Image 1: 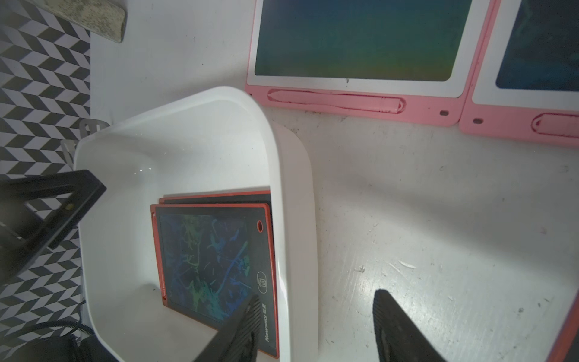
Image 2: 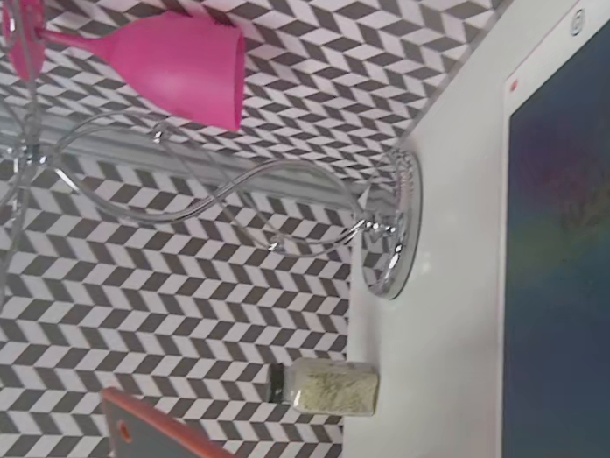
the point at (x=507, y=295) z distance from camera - 37.0 centimeters.
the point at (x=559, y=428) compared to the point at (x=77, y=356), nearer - The point at (x=559, y=428).
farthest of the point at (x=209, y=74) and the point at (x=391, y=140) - The point at (x=391, y=140).
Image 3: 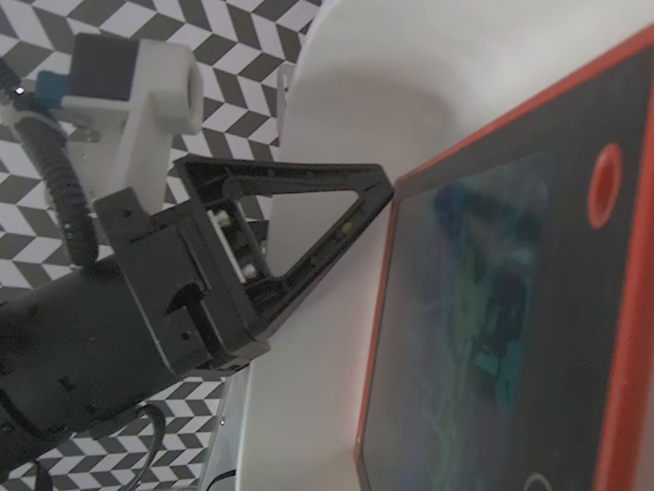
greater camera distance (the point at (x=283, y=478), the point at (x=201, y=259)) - The point at (x=283, y=478).
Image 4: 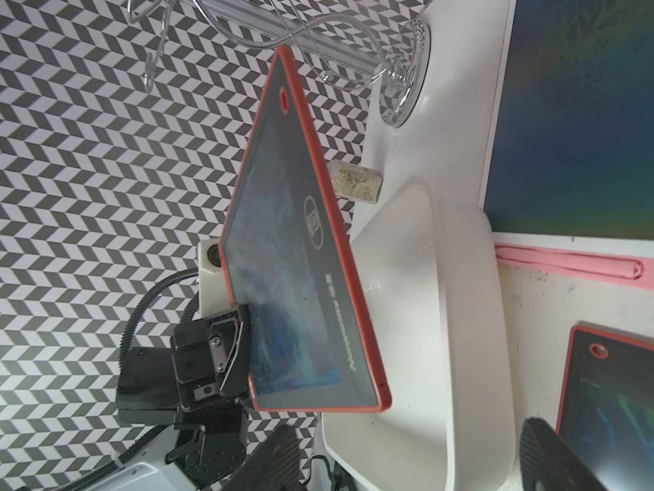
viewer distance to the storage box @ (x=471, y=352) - 20.5 centimeters.
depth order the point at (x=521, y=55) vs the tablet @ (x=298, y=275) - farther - The point at (x=521, y=55).
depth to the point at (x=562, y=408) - 18.4 centimeters.
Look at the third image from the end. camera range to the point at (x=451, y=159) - 51.6 centimeters.
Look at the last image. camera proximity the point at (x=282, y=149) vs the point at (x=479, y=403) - The point at (x=282, y=149).
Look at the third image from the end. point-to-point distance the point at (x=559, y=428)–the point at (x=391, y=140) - 43.4 centimeters.
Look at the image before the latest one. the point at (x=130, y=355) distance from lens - 20.5 centimeters.
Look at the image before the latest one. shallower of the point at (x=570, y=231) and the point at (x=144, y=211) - The point at (x=570, y=231).
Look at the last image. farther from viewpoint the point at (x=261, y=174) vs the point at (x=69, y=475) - The point at (x=69, y=475).
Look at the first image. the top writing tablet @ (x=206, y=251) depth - 22.9 centimeters.
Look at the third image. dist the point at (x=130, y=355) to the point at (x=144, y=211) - 5.2 centimeters.
